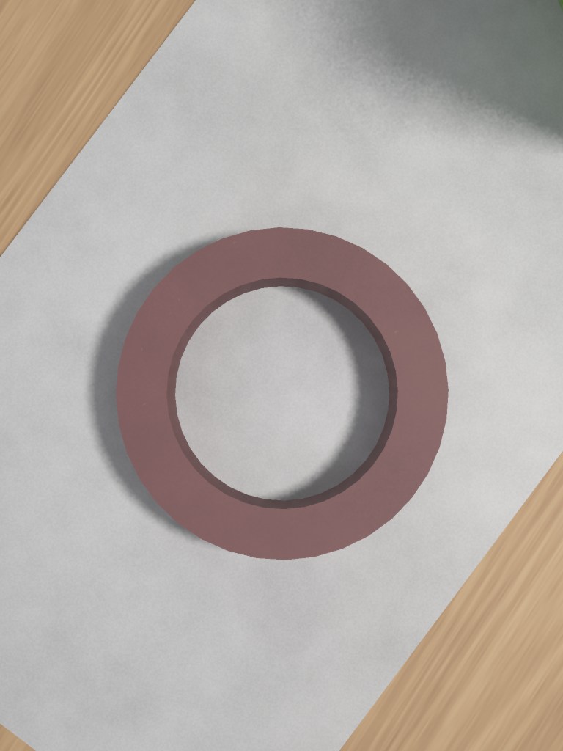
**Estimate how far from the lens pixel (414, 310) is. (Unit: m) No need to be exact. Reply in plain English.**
0.30 m from the camera.

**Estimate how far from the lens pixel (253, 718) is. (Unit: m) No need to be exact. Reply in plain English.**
0.32 m from the camera.

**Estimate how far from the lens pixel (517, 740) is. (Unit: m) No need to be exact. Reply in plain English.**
0.32 m from the camera.

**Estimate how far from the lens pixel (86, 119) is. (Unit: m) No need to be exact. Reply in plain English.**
0.33 m from the camera.

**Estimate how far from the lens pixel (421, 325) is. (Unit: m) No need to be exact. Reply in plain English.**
0.30 m from the camera.

